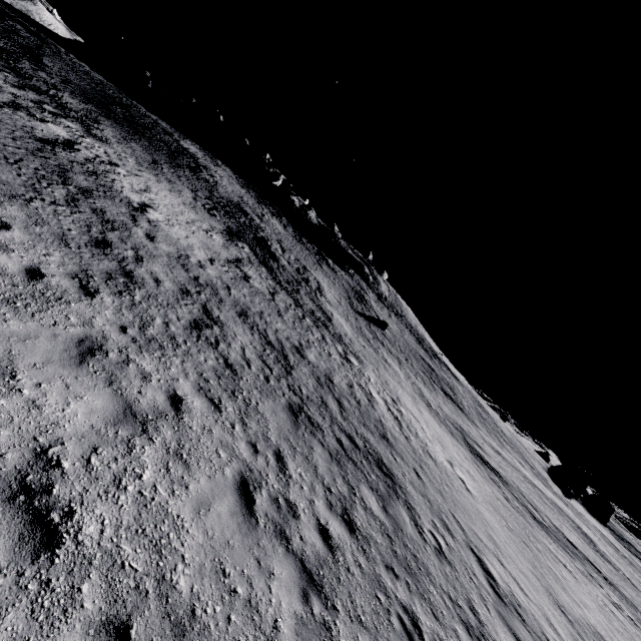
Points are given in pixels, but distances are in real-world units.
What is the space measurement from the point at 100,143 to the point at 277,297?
14900mm

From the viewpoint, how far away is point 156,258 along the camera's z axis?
12617 millimetres

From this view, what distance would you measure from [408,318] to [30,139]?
215ft

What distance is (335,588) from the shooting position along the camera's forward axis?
559cm

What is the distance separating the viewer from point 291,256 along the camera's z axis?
1433 inches

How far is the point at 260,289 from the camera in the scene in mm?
19812

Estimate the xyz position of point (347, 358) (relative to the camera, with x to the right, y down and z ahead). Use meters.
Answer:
(1.75, 2.48, 21.16)

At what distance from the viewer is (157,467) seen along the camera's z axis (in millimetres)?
5102

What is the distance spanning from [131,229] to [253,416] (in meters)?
9.97

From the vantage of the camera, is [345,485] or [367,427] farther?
[367,427]

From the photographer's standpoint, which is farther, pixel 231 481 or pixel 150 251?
pixel 150 251

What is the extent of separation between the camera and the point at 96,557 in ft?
11.8

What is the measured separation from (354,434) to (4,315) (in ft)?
33.9

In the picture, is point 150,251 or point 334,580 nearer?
point 334,580

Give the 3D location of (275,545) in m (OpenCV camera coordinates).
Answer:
(-0.76, 3.83, 5.46)

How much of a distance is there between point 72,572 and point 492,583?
1174 cm

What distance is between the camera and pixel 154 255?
12.7 meters

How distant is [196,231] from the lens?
795 inches

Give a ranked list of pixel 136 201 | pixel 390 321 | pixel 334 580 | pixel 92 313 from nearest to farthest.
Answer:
pixel 334 580 < pixel 92 313 < pixel 136 201 < pixel 390 321

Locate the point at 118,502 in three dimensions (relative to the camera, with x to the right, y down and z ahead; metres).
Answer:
(-2.68, 2.41, 4.25)

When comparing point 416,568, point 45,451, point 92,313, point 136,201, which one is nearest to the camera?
point 45,451

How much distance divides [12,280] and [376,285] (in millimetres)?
61492

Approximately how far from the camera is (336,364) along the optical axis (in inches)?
715
